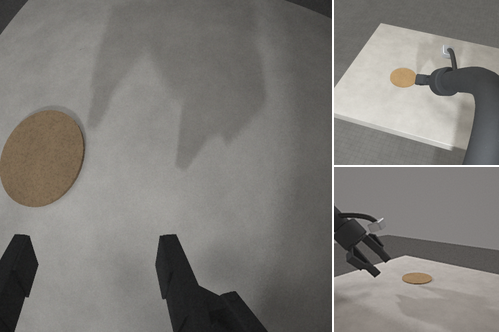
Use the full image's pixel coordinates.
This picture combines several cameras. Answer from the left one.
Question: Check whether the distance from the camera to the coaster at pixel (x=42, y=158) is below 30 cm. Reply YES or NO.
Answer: YES.

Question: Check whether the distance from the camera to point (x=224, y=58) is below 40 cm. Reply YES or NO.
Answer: YES.

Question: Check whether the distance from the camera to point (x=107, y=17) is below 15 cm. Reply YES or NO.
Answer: NO.

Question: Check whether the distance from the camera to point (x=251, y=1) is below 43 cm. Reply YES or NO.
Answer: YES.

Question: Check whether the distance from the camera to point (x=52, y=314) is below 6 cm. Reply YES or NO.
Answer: NO.

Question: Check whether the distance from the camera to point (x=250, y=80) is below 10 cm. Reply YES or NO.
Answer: NO.

